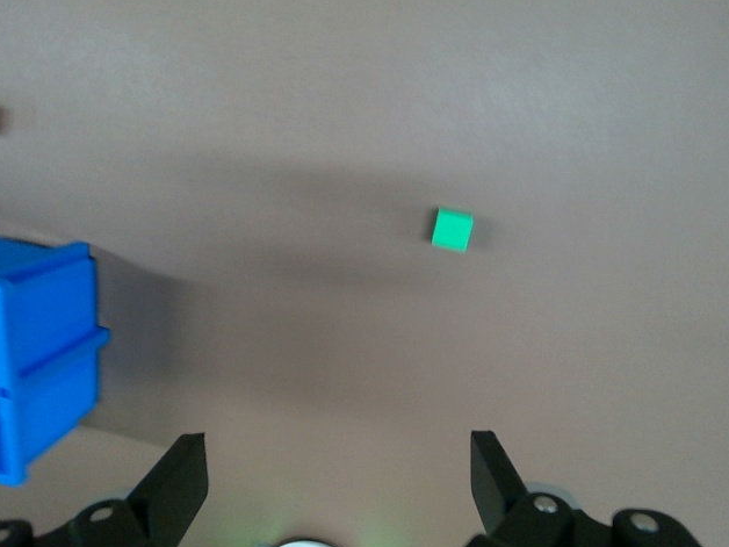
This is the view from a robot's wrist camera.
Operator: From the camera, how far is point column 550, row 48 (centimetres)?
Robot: 42.3 cm
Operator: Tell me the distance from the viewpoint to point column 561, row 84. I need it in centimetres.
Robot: 43.1 cm
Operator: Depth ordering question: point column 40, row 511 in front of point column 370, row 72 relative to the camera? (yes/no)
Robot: no
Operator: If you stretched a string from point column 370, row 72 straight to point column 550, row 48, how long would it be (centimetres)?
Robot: 17.4 cm
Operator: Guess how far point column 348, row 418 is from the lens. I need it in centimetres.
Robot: 58.4 cm
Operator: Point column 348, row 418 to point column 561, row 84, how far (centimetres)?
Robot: 45.4 cm
